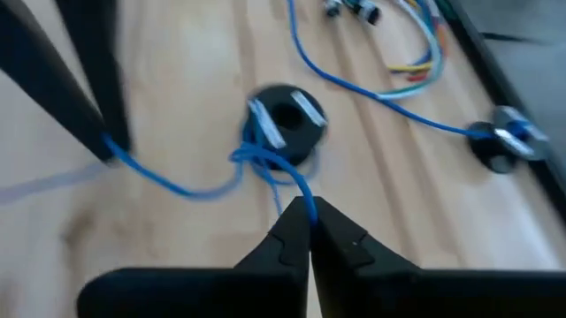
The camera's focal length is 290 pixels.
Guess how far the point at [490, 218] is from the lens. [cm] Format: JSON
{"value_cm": 27.5}
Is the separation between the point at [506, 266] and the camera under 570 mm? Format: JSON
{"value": true}
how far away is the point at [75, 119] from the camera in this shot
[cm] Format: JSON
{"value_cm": 9.5}
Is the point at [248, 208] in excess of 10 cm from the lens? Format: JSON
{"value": true}
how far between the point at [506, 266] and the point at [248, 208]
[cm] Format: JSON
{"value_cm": 24.0}
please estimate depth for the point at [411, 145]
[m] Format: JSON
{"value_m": 0.291}
